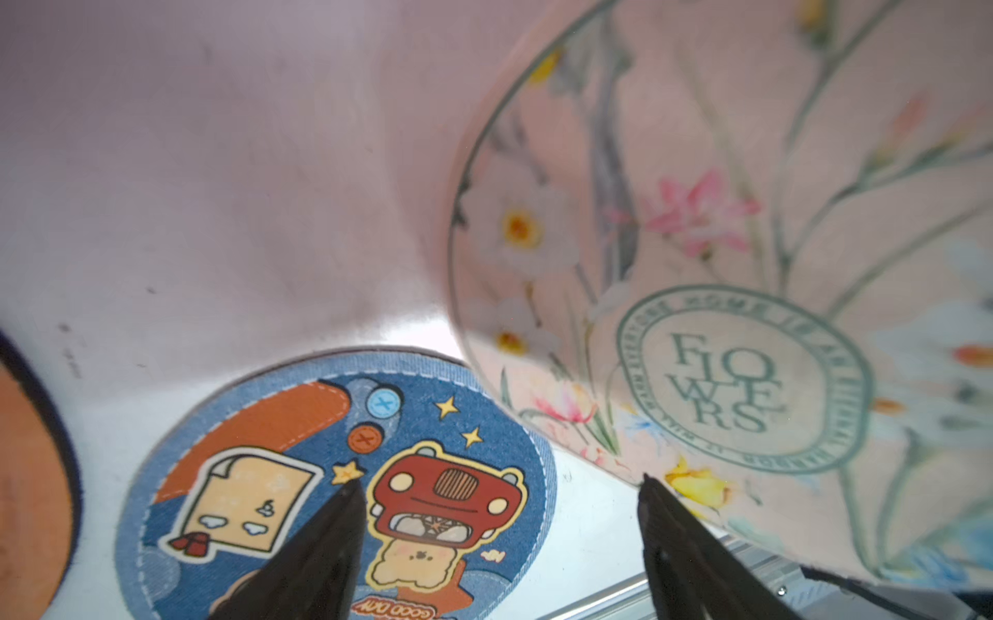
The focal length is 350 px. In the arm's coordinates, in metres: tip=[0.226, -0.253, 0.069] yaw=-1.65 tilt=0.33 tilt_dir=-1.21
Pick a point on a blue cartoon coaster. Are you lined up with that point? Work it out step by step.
Blue cartoon coaster: pixel (391, 418)
Where the gripper would land: (456, 389)
Offset right in the picture ≈ -0.028 m
Offset up in the picture ≈ -0.007 m
Picture right, in the arm's axes = (cos(yaw), sin(yaw)) = (cos(-1.65), sin(-1.65)) = (-0.079, -0.997)
Picture up, in the arm's axes = (-sin(yaw), cos(yaw)) = (0.997, -0.079)
Move = offset right * picture right + offset up * picture up = -0.028 * (-0.079, -0.997) + (-0.007) * (0.997, -0.079) = (-0.005, 0.028) m
New position = tip + move = (0.226, -0.253) + (-0.005, 0.028) = (0.221, -0.225) m
Distance to move = sqrt((-0.005)^2 + 0.028^2) = 0.028 m
Lined up (within 0.02 m)? 0.028 >= 0.02, so no
